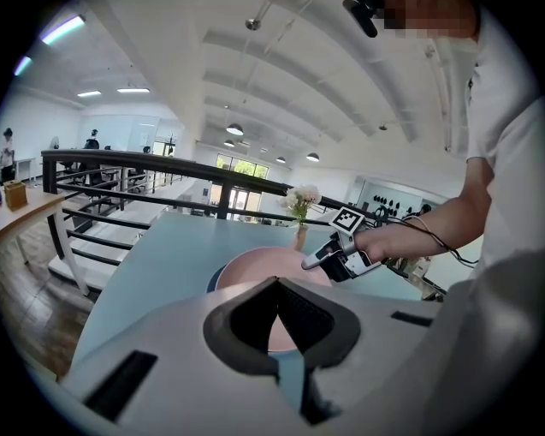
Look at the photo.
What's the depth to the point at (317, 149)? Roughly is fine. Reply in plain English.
Roughly 18 feet.
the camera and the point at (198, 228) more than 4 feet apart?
Nope
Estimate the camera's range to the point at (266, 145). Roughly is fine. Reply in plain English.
It's roughly 20 feet from the lens.
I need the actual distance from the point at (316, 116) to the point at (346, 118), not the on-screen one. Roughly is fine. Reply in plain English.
Around 3 feet, point to point.
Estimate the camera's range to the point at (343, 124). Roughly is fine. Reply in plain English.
Approximately 12 feet.
